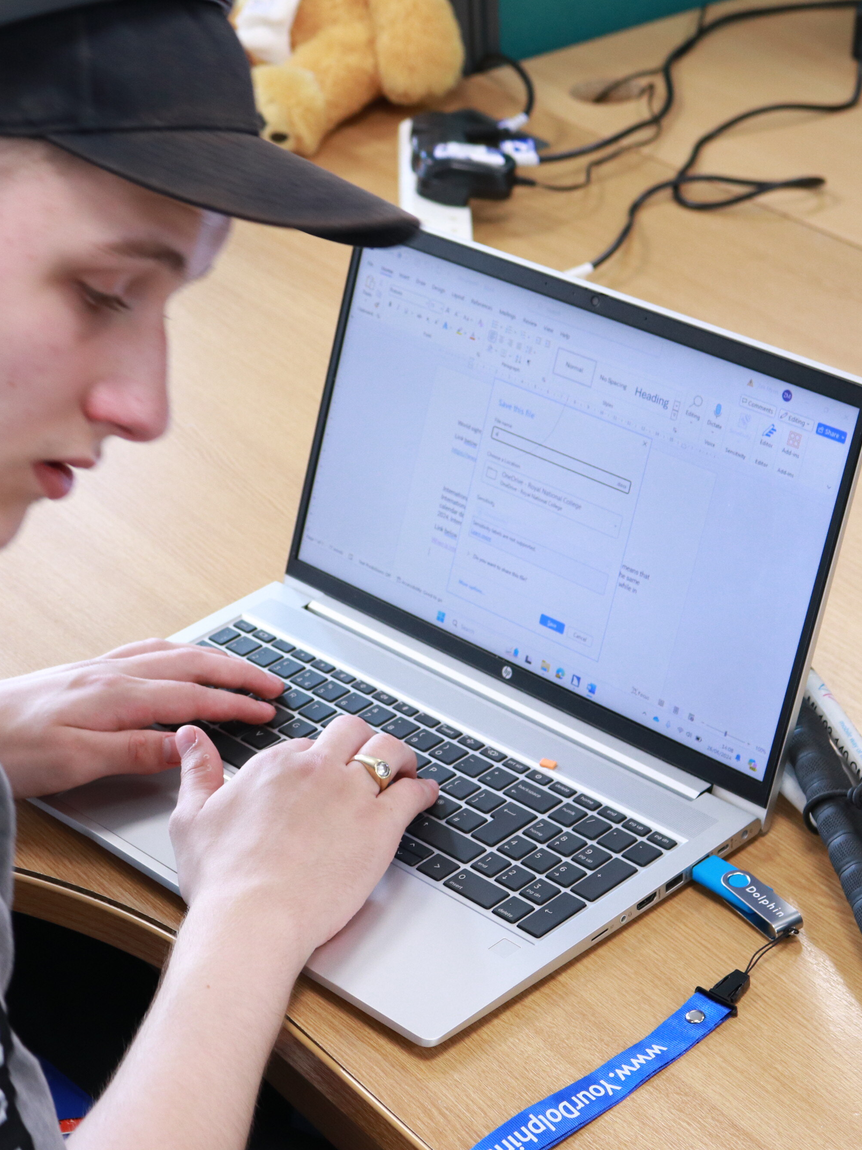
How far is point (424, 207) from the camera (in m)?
1.477
